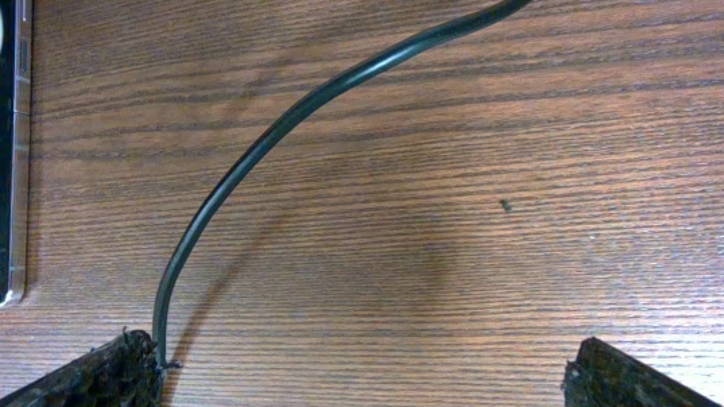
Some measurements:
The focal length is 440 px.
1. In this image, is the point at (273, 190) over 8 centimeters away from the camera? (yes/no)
Yes.
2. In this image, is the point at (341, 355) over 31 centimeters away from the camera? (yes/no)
No.
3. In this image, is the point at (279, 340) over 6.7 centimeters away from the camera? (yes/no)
Yes.
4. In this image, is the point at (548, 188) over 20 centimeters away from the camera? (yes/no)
No.
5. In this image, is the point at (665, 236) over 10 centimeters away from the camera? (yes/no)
Yes.
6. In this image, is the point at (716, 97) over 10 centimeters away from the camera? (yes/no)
Yes.
